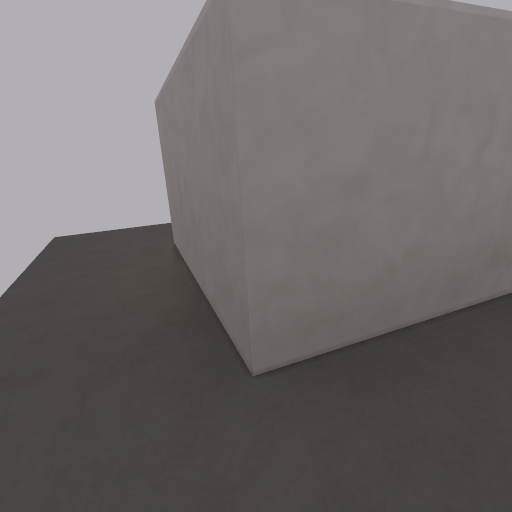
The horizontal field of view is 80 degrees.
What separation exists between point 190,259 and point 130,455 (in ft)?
9.033

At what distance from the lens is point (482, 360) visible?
7.556 feet

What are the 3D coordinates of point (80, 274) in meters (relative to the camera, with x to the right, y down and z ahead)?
(-2.571, 0.271, 4.472)

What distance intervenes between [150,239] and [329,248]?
4.809 m

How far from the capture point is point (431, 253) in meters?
2.631

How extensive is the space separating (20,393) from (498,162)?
4.221m

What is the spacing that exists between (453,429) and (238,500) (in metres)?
1.272

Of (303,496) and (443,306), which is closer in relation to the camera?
(303,496)

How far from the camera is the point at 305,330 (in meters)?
2.331

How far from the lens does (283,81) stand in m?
1.739

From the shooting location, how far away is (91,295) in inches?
147.88

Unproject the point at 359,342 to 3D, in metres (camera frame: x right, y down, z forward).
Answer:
(0.878, 0.734, 2.589)

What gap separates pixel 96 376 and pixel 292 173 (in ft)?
6.867

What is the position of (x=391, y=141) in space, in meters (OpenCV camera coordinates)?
(0.951, -0.803, 2.141)

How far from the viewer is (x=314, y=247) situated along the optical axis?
2.146 metres

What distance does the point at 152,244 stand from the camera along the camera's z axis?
5825 millimetres

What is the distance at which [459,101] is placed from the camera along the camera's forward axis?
227.3 cm

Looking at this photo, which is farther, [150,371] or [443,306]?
[443,306]

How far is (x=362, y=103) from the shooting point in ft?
6.465

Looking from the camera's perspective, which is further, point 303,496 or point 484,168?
point 484,168

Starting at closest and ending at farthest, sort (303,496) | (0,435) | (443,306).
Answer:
(303,496), (0,435), (443,306)

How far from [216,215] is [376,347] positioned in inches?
67.02

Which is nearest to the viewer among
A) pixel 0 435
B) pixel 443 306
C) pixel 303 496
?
pixel 303 496
